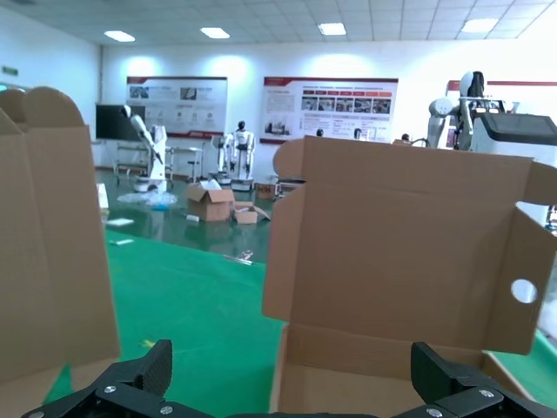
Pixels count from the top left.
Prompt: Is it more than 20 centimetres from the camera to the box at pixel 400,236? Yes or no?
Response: yes

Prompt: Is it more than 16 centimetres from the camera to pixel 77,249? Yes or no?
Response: yes

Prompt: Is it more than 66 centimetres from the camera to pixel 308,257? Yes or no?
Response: no

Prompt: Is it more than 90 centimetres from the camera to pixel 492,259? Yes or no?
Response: no

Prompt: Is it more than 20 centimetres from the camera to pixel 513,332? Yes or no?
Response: yes

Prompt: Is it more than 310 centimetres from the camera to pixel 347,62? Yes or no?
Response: yes

